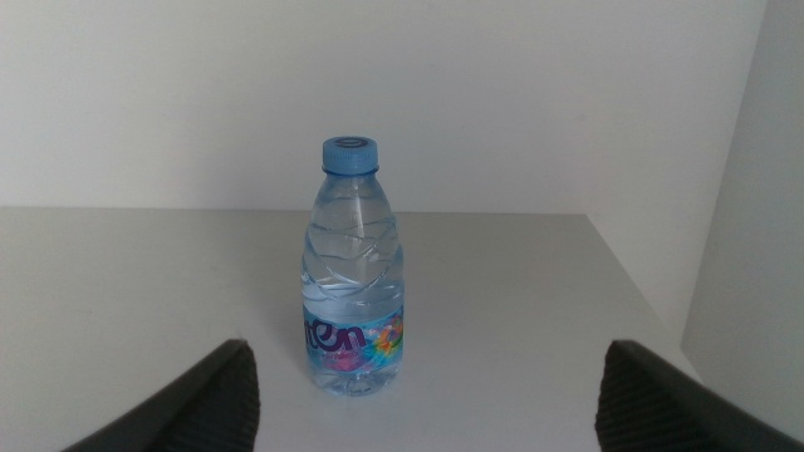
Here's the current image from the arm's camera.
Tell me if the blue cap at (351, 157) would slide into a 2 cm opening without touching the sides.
Nope.
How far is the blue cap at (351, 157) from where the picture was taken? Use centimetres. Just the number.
32.0
